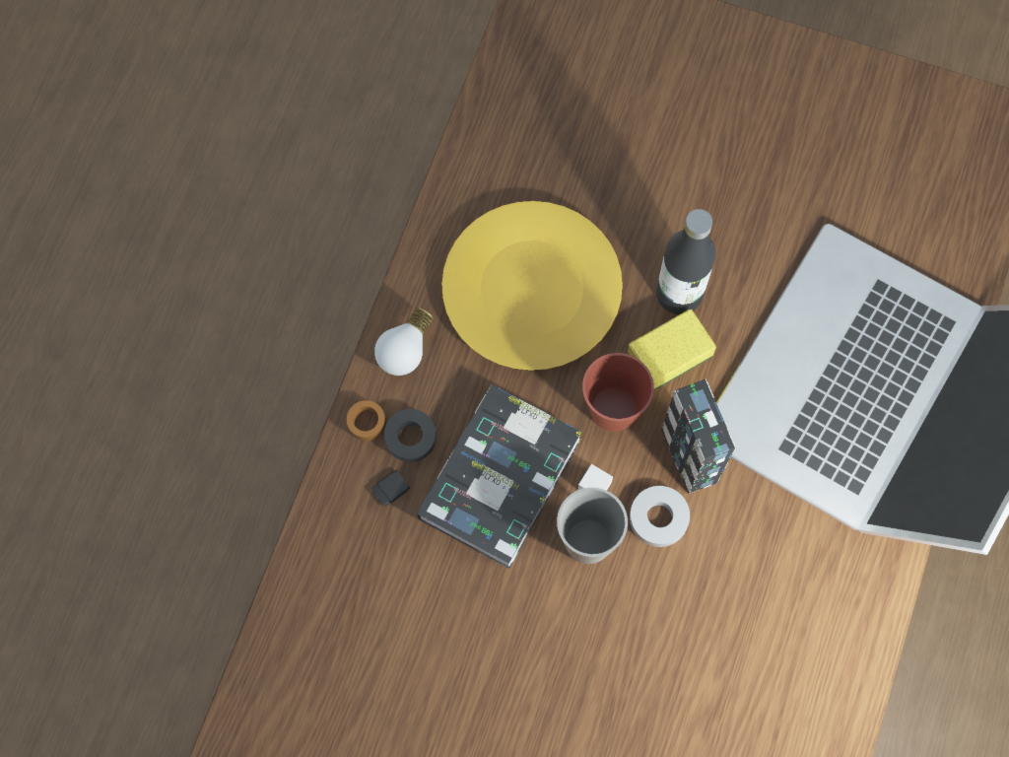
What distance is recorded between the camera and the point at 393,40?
2740mm

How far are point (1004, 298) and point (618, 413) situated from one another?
1029 millimetres

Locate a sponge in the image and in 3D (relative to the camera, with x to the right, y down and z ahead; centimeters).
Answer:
[673, 348], at (21.0, -3.7, 185.3)

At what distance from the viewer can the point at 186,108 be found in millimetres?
2705

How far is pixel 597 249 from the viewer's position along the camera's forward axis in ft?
6.293

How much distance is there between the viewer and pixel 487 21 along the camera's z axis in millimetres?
2749

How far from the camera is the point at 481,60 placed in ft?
6.618

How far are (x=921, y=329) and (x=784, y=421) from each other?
0.704 feet

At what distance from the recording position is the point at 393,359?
1.838 meters

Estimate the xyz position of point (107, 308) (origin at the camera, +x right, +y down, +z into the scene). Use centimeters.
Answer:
(-69.0, -12.3, 259.4)

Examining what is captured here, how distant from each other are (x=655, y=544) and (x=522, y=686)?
233 millimetres

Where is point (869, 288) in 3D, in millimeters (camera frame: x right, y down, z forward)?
(465, -115, 1899)

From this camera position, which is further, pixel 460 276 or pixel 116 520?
pixel 116 520

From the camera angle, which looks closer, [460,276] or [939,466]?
[939,466]

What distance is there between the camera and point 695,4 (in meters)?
2.037

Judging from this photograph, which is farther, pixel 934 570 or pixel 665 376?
pixel 934 570

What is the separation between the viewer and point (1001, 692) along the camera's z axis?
237.8 cm

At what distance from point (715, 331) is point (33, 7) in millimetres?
1573
